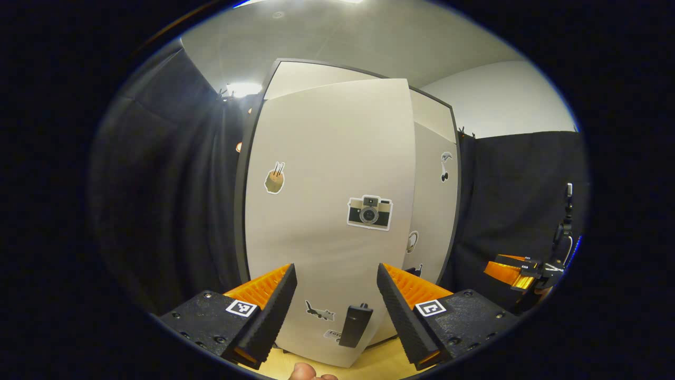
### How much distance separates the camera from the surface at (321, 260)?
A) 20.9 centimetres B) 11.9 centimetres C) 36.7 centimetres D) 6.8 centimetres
A) 20.9 centimetres

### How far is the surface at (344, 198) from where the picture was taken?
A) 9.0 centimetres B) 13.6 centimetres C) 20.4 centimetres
C) 20.4 centimetres

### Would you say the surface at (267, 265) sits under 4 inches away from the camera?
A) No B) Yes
A) No

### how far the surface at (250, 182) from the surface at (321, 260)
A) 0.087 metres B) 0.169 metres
B) 0.169 metres

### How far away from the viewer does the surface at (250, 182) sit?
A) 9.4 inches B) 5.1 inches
A) 9.4 inches

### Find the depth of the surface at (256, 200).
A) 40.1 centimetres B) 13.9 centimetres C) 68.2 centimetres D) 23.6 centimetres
D) 23.6 centimetres

